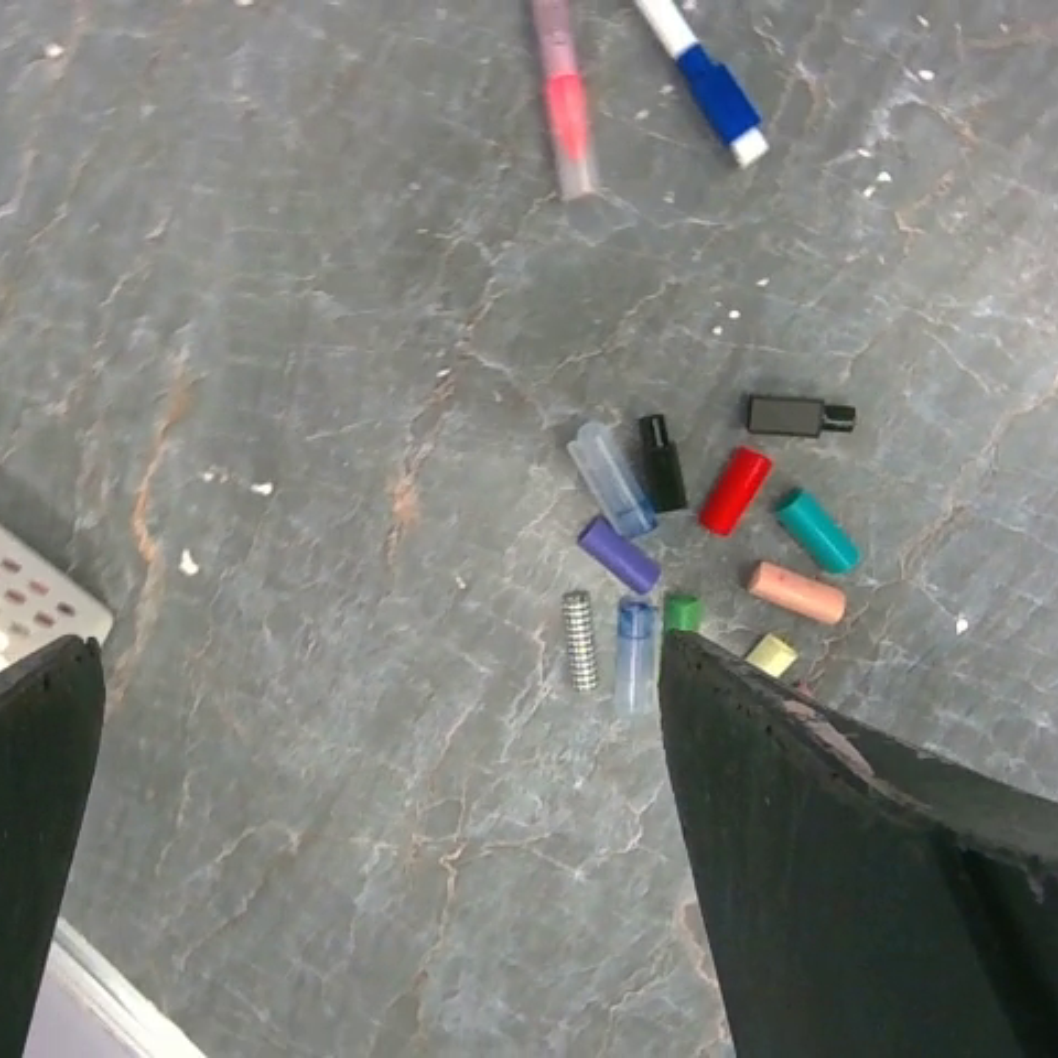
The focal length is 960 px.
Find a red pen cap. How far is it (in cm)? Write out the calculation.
Location: (748, 468)
Edges: (712, 529), (756, 453)
Apparent span = sqrt((756 - 712)^2 + (529 - 453)^2) = 88 px
Physical span ≈ 3.0 cm
Depth = focal length * physical span / apparent span = 960 * 3.0 / 88 = 32.7 cm
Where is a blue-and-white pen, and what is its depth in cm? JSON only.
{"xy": [715, 89], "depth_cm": 30.0}
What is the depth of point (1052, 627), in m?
0.32
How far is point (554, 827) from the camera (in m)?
0.38
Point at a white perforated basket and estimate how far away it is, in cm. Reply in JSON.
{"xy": [14, 605], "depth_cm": 36.7}
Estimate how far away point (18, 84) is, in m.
0.37
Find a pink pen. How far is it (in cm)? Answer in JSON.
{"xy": [565, 100], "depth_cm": 31.4}
